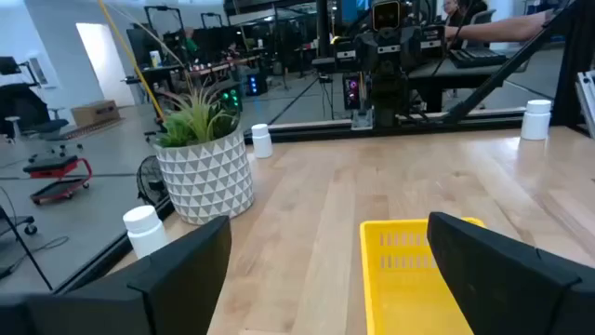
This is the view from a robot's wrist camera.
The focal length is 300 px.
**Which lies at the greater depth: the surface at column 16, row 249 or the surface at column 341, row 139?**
the surface at column 16, row 249

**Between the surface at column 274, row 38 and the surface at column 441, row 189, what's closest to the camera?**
the surface at column 441, row 189

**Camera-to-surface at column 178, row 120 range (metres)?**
0.43 m

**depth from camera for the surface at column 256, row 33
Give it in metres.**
4.45 m

